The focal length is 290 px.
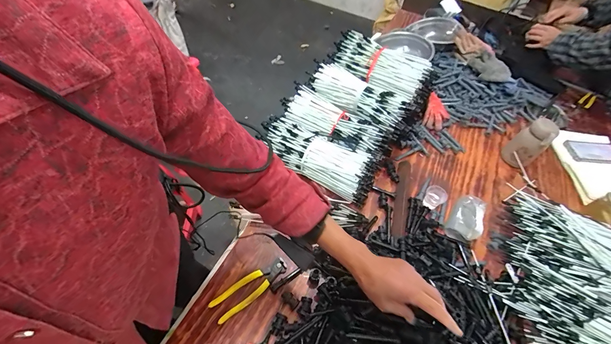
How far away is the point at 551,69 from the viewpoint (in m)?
1.19

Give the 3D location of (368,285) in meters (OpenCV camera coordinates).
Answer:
(0.092, 0.168, 0.430)

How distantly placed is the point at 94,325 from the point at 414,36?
1.29 metres

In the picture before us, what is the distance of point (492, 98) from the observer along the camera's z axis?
3.463 ft

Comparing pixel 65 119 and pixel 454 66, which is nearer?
pixel 65 119

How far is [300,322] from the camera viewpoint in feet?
1.84

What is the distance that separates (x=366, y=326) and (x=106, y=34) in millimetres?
575

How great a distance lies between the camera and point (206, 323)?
0.56 m

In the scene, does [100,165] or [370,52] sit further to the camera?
[370,52]

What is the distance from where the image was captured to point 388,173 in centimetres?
80.5

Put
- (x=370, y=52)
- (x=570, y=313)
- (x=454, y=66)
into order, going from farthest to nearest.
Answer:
(x=454, y=66), (x=370, y=52), (x=570, y=313)

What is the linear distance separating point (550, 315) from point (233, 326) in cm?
63.2

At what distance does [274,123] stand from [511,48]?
1160 millimetres

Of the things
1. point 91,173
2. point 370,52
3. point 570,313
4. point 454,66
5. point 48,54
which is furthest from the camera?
point 454,66

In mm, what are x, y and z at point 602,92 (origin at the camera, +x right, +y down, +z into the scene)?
(1176, -313, 1154)

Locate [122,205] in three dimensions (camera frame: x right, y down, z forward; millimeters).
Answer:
(-134, 24, 213)

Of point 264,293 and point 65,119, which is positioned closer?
point 65,119

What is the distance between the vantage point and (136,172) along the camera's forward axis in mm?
210

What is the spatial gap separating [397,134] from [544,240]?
41.1 centimetres

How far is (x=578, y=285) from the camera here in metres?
0.62

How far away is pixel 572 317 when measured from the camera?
578 mm

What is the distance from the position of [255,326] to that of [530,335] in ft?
1.78

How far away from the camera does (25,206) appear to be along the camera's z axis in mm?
161
